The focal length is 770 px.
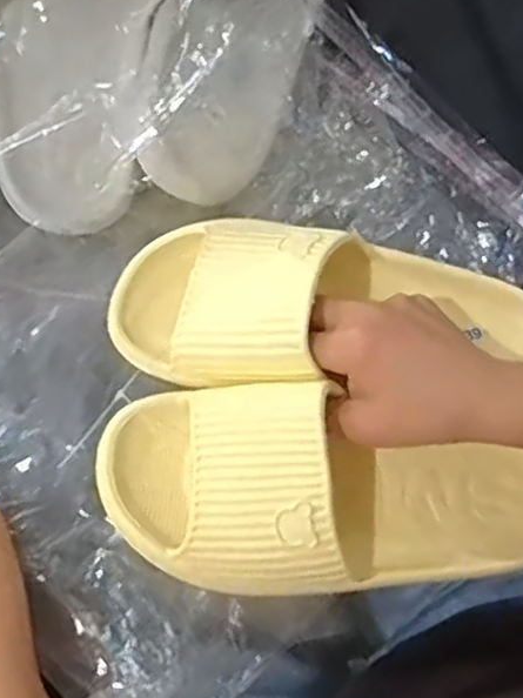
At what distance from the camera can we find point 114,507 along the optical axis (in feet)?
1.306

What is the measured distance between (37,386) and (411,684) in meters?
0.309

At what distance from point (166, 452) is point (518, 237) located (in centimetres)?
24.3

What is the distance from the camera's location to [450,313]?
1.464ft

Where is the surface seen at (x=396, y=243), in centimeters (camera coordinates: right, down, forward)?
(8.3, -6.5, 46.7)

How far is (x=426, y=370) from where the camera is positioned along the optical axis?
0.369m

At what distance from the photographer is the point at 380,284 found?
0.446m

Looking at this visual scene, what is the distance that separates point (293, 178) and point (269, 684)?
1.340 ft

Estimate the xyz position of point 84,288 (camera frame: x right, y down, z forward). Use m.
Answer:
(-0.106, -0.036, 0.458)

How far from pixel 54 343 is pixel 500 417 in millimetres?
253

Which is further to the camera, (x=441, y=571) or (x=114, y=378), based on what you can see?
(x=114, y=378)

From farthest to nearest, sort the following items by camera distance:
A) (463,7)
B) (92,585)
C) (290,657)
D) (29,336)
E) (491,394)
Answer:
(290,657) → (463,7) → (29,336) → (92,585) → (491,394)

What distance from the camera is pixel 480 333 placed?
43.9 cm

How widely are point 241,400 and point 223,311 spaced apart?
0.156ft

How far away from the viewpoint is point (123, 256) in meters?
0.457

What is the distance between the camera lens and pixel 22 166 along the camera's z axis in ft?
1.481

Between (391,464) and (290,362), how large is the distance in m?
0.084

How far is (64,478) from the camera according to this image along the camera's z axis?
0.424 metres

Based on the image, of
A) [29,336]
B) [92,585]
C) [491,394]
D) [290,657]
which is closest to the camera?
[491,394]

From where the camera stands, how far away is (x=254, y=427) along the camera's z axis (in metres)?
0.381

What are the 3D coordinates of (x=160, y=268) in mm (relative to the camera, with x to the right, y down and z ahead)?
(-58, -46, 440)

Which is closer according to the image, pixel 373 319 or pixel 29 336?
pixel 373 319
